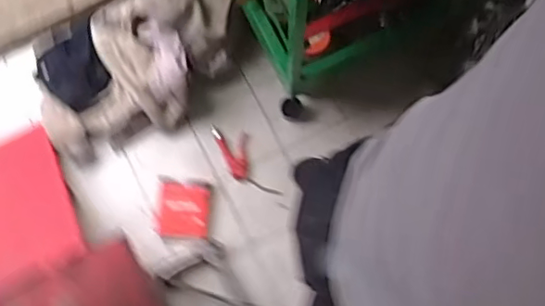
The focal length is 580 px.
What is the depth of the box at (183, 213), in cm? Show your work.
Endpoints: (183, 183), (183, 238)
Real size ≈ 14.7 cm
Size in pixels = 238 - 183 = 55 px
Distance from the camera = focal length · real size / size in pixels = 580 · 14.7 / 55 = 155.0 cm
